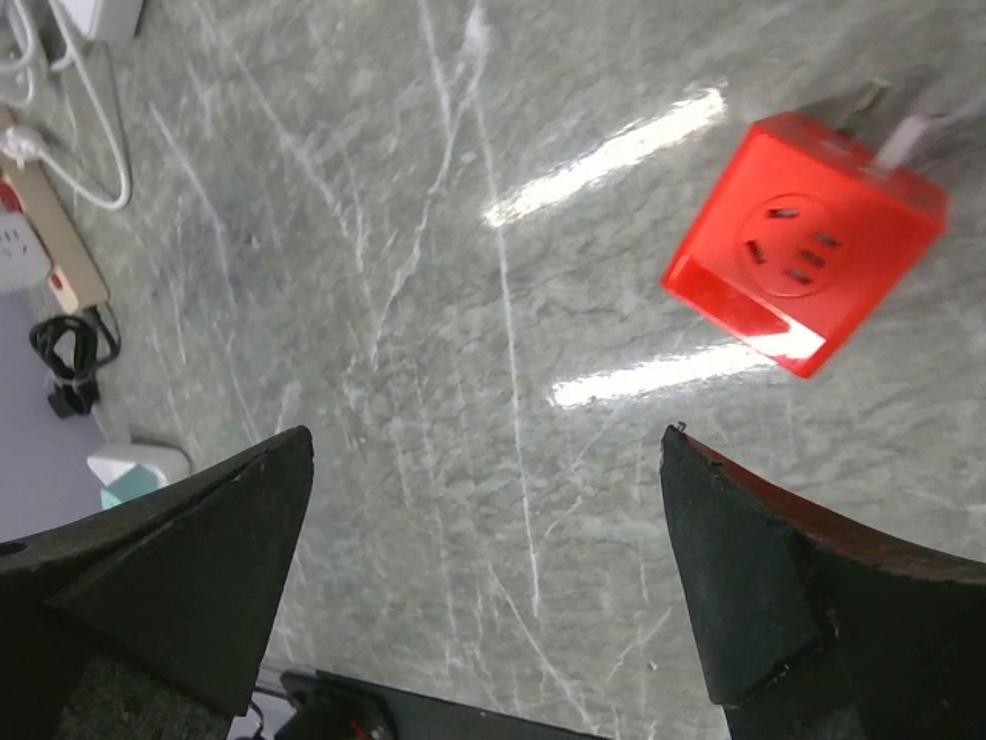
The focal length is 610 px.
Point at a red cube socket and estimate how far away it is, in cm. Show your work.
Position in the image: (801, 247)
Opposite edges: (716, 185), (888, 294)
Apparent span = √((888 − 716)² + (294 − 185)²) = 204 px
Real span ≈ 5.8 cm
Depth = focal length × real span / apparent span = 610 × 5.8 / 204 = 17.3 cm
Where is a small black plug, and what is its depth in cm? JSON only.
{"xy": [65, 404], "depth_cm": 76.5}
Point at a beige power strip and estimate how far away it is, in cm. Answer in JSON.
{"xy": [43, 235], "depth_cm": 55.5}
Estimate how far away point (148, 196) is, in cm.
48.0
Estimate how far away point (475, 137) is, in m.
0.29
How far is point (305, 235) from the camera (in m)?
0.39
